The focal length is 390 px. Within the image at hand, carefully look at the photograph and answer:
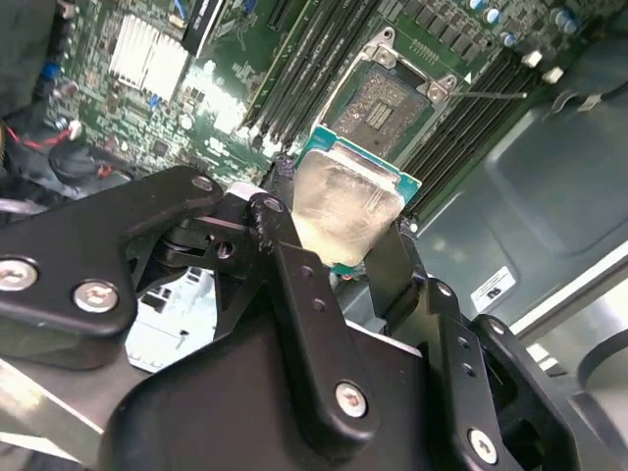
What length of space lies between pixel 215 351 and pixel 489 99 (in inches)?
11.11

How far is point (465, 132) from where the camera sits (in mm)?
294

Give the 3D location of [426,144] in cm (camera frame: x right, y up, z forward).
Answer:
(8.8, 6.9, 30.0)

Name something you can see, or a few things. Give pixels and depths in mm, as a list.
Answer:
- cpu (348, 201): 143 mm

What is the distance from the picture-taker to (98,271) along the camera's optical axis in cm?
6.4

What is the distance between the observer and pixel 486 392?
81 millimetres

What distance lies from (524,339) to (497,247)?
2.62 inches

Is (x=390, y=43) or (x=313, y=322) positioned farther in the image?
(x=390, y=43)

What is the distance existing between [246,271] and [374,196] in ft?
0.189

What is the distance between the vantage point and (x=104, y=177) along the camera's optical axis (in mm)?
315

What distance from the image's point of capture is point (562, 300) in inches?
7.53

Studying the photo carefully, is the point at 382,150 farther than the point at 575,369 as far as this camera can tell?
No

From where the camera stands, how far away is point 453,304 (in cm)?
11.6

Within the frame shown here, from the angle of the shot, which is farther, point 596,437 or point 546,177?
point 546,177

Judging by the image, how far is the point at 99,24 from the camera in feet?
0.847

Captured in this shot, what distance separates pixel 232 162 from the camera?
1.033 ft

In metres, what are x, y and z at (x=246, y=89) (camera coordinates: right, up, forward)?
(-0.047, 0.104, 0.281)

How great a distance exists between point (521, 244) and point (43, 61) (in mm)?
324
